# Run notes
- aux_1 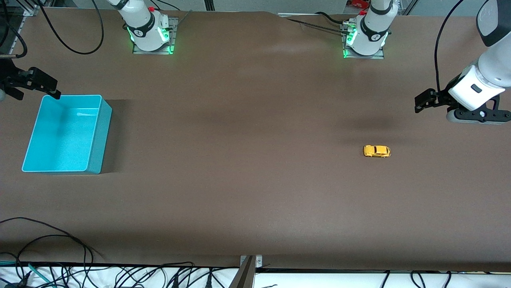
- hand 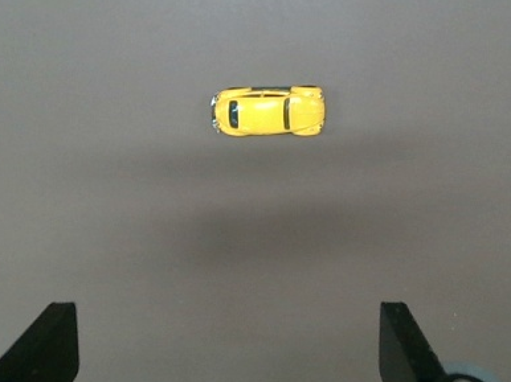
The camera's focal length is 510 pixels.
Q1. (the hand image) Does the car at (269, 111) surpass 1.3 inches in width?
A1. Yep.

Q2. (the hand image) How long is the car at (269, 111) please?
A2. 4.2 inches.

